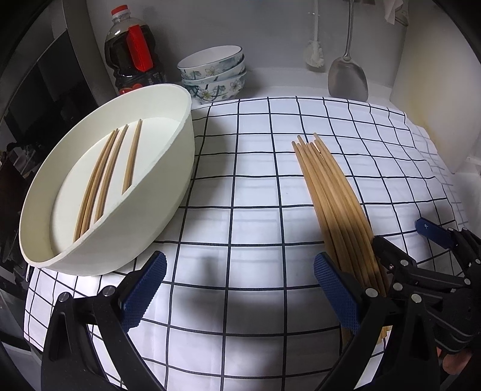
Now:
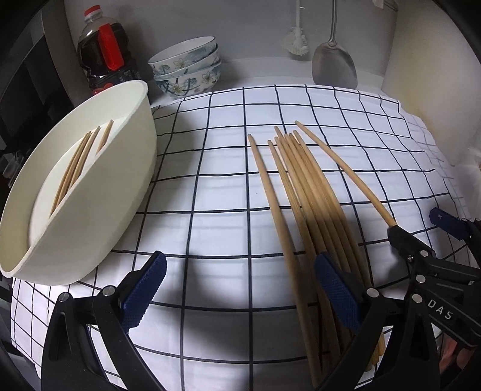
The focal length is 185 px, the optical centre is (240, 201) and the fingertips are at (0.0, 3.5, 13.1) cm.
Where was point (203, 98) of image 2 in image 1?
[232, 105]
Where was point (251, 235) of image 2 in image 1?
[284, 227]
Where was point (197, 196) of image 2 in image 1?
[235, 194]
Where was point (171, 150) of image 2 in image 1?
[206, 152]
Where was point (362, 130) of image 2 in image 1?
[371, 141]
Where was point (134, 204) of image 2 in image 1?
[179, 199]
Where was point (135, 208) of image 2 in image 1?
[179, 203]
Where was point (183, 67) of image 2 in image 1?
[213, 75]
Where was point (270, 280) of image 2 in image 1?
[301, 263]
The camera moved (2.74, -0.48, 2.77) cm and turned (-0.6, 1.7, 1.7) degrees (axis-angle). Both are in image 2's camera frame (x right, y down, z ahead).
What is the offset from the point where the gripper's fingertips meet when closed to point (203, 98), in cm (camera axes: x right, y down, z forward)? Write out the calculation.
Same point in image 1: (232, 105)
Lens distortion: too large to triangulate
Depth ≈ 23.4 cm
Right of the camera ≈ -5.3 cm
Down from the camera ≈ -14.8 cm
Offset = (right, down, depth) - fingertips = (-5.3, -14.8, 23.4) - (0.0, 3.5, 13.1) = (-5.3, -18.3, 10.3) cm
Between the fingers? no
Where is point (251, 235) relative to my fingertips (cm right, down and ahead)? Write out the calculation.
Same point in image 1: (284, 227)
Lens distortion: small
Corrected for the turn = (284, 227) rotated by (0.6, -1.7, -1.7) degrees = (279, 224)
Disparity in x = 279 - 251 = 28 px
Pixels from centre = 279 - 240 = 39 px
Depth = (focal length × move right - pixels from centre × move ahead) / disparity = (185 × 2.74 - 39 × 2.77) / 28 = (506.9 - 108.03) / 28 = 398.87 / 28 = 14.2 cm
Right of the camera = (x - centre x) × depth / focal length = (251 - 240) × 14.2 / 185 = 0.8 cm
Down from the camera = (y - centre y) × depth / focal length = (235 - 201) × 14.2 / 185 = 2.6 cm
Offset = (right, down, depth) - fingertips = (0.8, 2.6, 14.2) - (0.0, 3.5, 13.1) = (0.8, -0.9, 1.1) cm
Between the fingers? maybe
